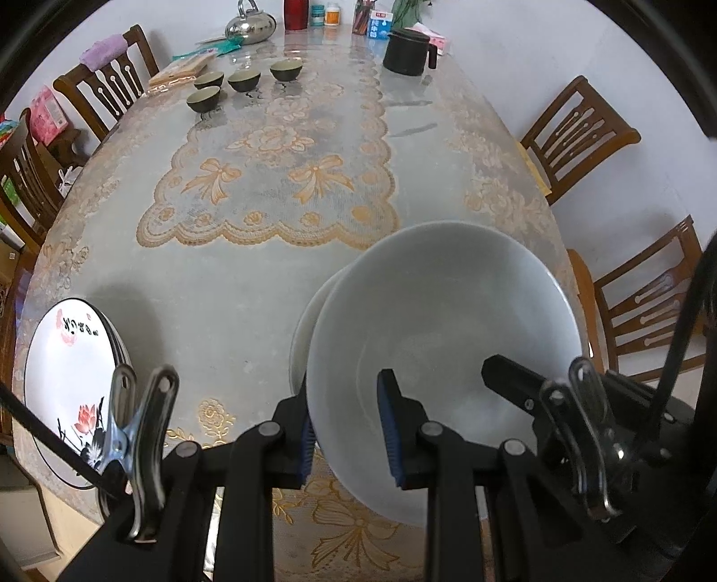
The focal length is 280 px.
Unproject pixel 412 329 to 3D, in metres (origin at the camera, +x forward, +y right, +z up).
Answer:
(0.141, 0.034, -0.012)

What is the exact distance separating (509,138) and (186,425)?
25.32 inches

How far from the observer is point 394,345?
0.454ft

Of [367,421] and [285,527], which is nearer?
[367,421]

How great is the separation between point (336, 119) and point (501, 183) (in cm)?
25.8

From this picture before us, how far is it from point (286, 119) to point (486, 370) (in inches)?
15.71

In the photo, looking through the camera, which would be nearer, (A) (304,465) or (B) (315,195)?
(A) (304,465)

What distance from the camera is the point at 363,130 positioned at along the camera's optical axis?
328 millimetres

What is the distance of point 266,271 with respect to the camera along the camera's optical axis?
24.3 cm

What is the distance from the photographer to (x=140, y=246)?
0.784ft

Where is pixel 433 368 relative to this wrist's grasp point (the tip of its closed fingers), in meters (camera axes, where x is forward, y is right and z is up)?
(0.015, 0.048, 0.000)

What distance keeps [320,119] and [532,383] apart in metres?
0.401

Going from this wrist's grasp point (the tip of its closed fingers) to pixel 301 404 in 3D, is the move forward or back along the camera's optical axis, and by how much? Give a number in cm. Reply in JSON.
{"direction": "back", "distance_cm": 3.9}

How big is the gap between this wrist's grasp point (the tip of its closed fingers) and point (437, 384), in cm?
5.5

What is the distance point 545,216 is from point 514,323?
313 mm

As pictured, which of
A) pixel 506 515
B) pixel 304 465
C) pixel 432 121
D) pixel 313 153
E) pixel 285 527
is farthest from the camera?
pixel 432 121

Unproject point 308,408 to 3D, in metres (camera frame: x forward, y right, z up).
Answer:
(0.088, -0.013, -0.035)

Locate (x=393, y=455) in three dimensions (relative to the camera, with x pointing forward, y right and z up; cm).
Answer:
(7.6, 1.5, -4.7)

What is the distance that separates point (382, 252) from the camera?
0.111 metres

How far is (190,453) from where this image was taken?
0.063 meters

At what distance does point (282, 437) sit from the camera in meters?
0.075

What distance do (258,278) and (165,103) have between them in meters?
0.490

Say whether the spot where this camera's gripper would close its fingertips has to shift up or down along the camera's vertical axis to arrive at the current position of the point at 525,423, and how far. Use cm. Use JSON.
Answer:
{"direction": "down", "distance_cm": 2.9}

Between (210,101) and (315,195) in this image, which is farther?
(210,101)

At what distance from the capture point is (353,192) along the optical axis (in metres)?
0.284

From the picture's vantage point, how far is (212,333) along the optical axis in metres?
0.219

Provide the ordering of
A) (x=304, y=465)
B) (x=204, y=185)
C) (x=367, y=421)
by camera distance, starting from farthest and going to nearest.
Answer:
(x=204, y=185) > (x=367, y=421) > (x=304, y=465)
